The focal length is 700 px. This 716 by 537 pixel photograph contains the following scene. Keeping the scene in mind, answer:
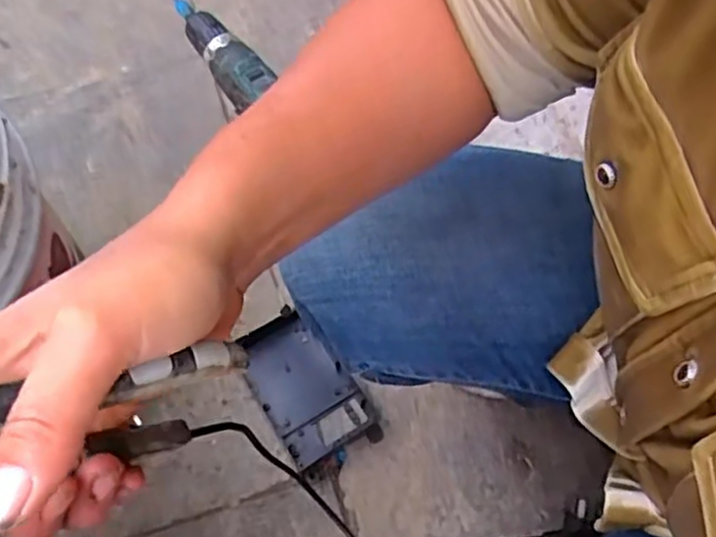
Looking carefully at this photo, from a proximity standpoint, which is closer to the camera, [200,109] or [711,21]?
[711,21]

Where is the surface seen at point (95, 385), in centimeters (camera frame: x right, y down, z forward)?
(-6.9, 3.1, 18.3)

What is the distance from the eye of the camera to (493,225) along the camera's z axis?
0.45m

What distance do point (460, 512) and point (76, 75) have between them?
0.78 metres

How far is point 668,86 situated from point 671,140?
0.02m

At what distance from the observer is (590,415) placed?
46.6 cm

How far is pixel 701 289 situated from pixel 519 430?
563 millimetres

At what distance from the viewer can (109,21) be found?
1.06 metres

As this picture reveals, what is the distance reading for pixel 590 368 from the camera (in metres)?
0.44

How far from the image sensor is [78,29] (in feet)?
3.50

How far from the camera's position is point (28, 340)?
198 millimetres

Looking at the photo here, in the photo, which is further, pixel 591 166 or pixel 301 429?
pixel 301 429

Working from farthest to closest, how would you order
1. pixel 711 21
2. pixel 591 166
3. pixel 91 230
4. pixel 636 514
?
1. pixel 91 230
2. pixel 636 514
3. pixel 591 166
4. pixel 711 21

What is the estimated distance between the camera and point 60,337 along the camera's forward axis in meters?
0.18

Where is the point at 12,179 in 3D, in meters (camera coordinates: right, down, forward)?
(-0.254, -0.065, 0.513)

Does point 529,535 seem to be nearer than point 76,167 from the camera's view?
Yes

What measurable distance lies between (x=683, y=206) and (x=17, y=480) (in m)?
0.22

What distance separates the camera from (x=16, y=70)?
99.7 cm

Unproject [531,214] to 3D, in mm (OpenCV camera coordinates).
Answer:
(113, -35, 454)

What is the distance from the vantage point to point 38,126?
0.94 m

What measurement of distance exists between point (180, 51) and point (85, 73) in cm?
13.7

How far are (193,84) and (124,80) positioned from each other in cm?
9.3

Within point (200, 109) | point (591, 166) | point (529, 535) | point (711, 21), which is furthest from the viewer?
point (200, 109)
